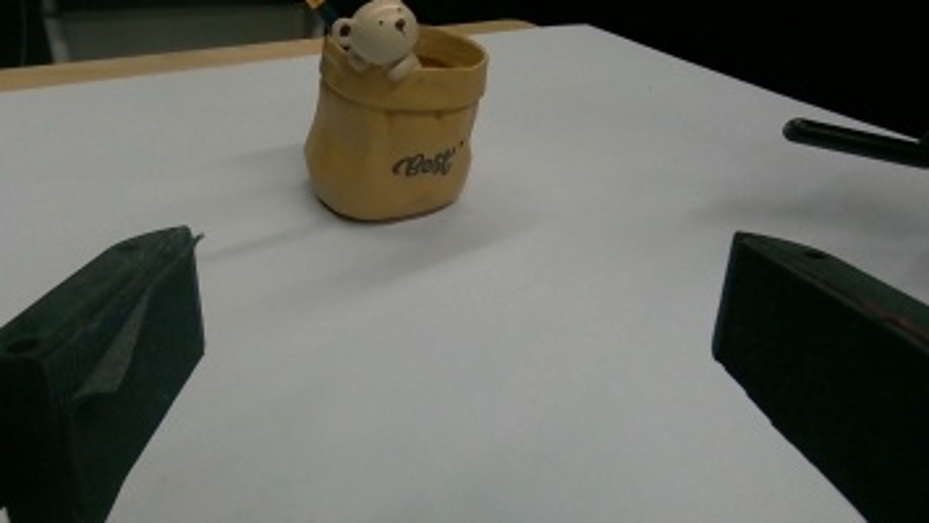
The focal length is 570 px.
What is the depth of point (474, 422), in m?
0.185
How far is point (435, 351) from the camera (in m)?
0.209
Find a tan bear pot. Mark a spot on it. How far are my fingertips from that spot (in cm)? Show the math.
Where the fingertips would meet: pixel (449, 263), depth ≈ 11.4 cm
Tan bear pot: pixel (385, 147), depth ≈ 25.1 cm
Ahead = object depth - fingertip depth = 25.1 - 11.4 = 13.7 cm
Right of the fingertips ≈ -1.6 cm
Down from the fingertips ≈ -4.2 cm
Total distance = √(ahead² + right² + down²) = √(13.7² + (-1.6)² + (-4.2)²) = 14.4 cm
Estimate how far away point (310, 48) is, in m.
0.538
